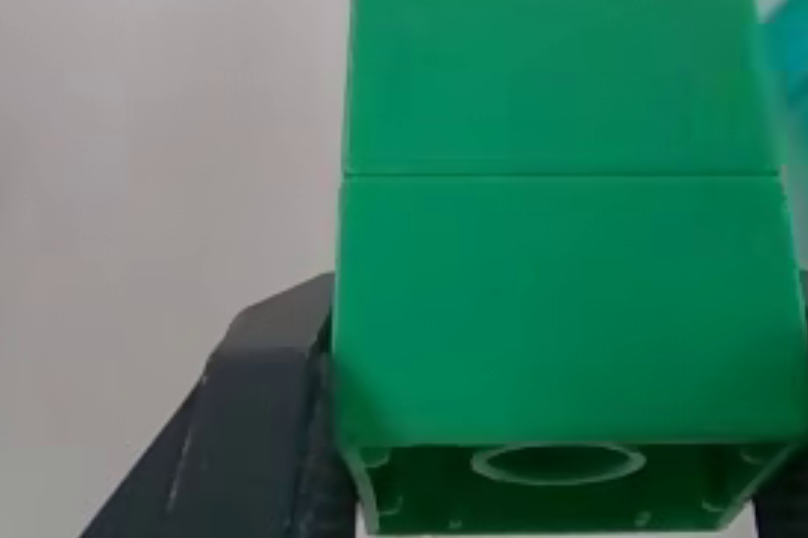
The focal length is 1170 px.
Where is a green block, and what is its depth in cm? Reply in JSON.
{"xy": [565, 216], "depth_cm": 8.4}
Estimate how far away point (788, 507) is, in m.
0.084
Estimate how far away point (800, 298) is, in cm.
8.1
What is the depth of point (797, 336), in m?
0.079
